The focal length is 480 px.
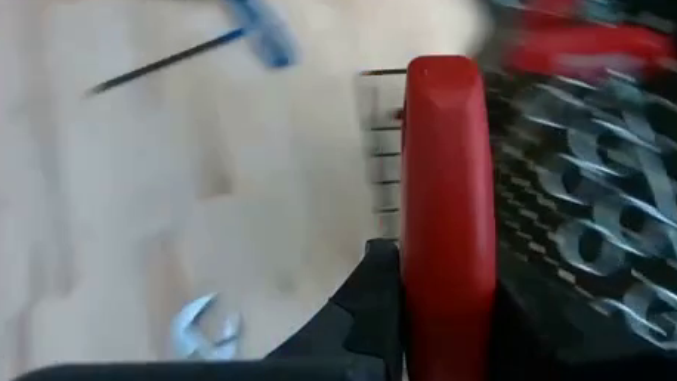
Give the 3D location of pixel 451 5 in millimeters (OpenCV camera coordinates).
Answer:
(133, -218, 544)

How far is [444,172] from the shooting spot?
0.074m

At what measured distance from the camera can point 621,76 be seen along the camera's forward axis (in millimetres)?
213

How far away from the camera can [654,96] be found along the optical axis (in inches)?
8.16

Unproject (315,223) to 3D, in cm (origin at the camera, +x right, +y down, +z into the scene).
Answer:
(-1.9, 2.9, 43.3)

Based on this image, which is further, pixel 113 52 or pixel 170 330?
pixel 113 52

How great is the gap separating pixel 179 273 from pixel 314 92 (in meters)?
0.210

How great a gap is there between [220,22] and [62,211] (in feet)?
0.758

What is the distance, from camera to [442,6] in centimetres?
54.1

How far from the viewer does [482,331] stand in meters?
0.077

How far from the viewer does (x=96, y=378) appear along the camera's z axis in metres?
0.037

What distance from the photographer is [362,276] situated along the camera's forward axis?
83mm

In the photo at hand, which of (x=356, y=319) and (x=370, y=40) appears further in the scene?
(x=370, y=40)

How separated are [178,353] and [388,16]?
393 mm

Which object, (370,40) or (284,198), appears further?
(370,40)

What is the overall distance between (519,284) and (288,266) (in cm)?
35.2

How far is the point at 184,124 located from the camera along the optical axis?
0.453 m

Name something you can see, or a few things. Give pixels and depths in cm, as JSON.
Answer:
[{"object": "red-handled screwdriver", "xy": [438, 176], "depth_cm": 7.4}]
